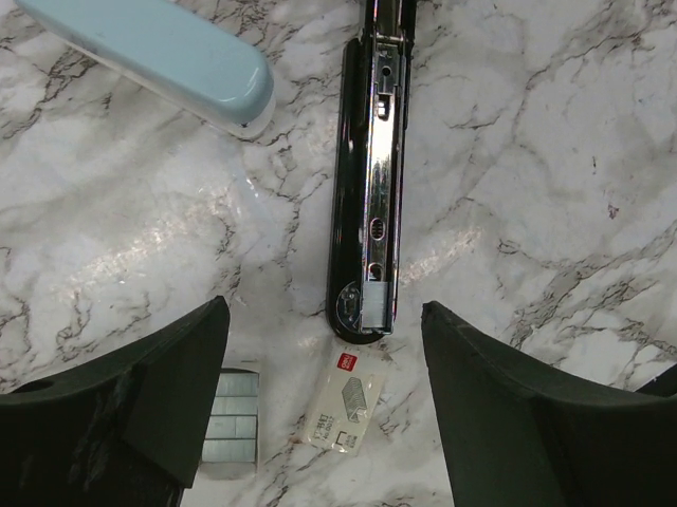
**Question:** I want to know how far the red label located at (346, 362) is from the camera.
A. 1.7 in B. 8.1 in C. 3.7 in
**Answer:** B. 8.1 in

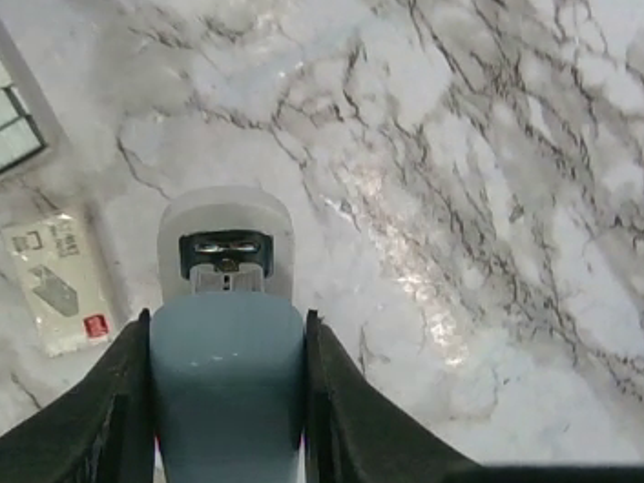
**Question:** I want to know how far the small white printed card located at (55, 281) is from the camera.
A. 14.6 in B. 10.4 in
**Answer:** B. 10.4 in

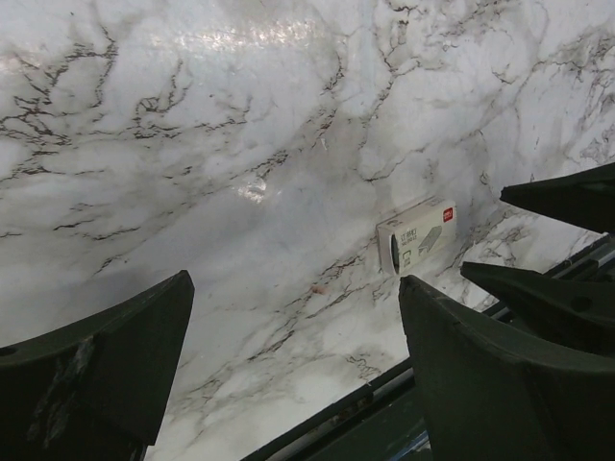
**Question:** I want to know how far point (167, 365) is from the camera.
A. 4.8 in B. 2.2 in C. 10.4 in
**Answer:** A. 4.8 in

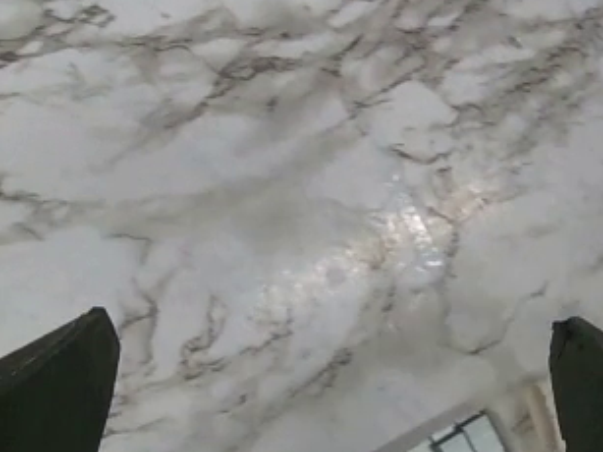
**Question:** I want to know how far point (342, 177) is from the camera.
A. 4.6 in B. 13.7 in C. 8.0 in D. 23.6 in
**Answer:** B. 13.7 in

